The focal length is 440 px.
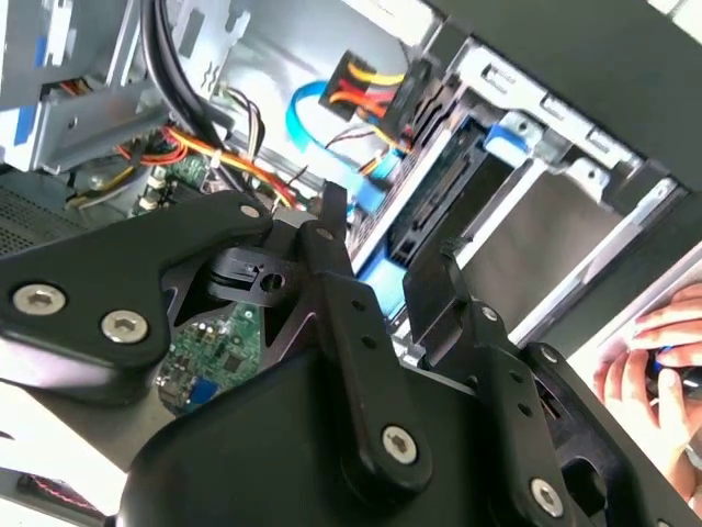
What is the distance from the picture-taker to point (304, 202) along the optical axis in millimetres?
351

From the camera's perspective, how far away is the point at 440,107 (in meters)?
0.230

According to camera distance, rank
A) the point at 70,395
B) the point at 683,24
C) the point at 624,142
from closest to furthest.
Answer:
1. the point at 70,395
2. the point at 624,142
3. the point at 683,24

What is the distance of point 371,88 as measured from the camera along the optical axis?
0.519ft

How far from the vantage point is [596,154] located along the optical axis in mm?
161

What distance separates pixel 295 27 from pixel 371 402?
0.296m

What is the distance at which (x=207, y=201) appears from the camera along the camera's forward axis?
10.3cm

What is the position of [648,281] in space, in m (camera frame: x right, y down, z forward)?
(0.123, 0.009, 0.177)

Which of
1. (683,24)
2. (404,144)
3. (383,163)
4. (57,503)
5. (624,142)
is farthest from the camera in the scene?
(57,503)

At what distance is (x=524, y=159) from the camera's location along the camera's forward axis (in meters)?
0.169

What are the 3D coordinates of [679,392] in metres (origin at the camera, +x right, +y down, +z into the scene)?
(0.269, 0.107, 0.350)

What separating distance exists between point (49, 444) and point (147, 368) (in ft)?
0.057

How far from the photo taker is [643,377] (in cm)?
37.0

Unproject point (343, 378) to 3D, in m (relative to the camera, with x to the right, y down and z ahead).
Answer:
(-0.001, 0.019, 0.072)

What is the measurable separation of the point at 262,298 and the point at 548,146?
133 millimetres

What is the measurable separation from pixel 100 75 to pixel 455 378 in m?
0.307

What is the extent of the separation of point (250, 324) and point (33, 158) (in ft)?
0.792

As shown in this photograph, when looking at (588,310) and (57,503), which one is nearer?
(588,310)

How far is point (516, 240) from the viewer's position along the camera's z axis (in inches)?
11.39

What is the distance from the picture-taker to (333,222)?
12.5cm

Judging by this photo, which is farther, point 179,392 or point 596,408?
point 179,392

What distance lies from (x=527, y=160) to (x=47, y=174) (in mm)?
367

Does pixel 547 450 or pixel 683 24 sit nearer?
pixel 547 450
